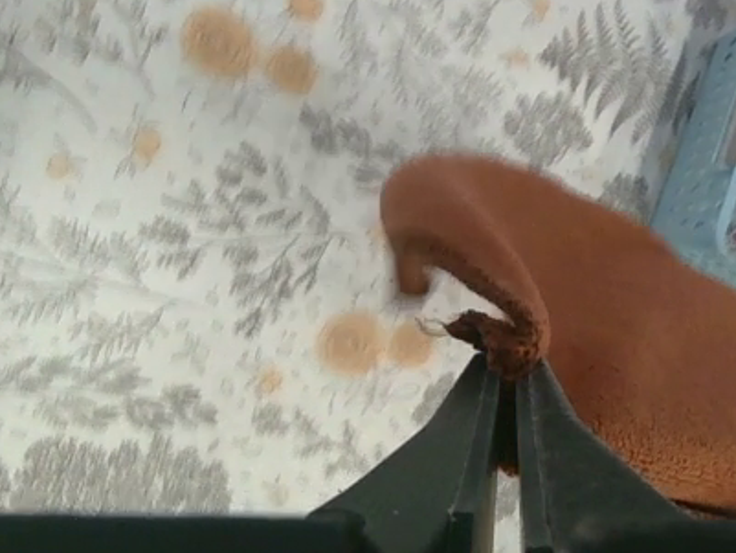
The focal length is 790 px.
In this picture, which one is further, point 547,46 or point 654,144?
point 654,144

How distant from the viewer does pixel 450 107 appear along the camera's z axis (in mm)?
502

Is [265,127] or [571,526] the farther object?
[265,127]

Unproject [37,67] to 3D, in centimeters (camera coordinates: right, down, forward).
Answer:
(-15.4, -10.0, 40.9)

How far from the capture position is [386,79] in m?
0.483

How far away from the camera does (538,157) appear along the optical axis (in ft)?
1.750

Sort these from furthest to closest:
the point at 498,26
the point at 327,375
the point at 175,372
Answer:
the point at 498,26, the point at 327,375, the point at 175,372

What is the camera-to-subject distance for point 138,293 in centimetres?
43.4

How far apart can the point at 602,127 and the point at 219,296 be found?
29.5 cm

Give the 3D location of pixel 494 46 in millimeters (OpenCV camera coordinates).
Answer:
(84, -152, 514)

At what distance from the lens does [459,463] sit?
0.297ft

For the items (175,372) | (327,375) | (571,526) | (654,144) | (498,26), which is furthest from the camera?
(654,144)

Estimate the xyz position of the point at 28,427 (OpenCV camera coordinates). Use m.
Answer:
(-0.160, 0.072, 0.418)

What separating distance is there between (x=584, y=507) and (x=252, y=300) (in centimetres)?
39.2

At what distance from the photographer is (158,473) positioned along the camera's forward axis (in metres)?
0.443

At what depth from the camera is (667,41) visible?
577mm

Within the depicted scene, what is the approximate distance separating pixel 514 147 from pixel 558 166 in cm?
4.0

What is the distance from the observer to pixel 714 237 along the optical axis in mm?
500

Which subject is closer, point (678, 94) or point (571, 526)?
point (571, 526)

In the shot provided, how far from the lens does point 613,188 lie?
562 mm

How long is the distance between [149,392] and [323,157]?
0.159 m

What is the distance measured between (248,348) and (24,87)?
0.553 ft
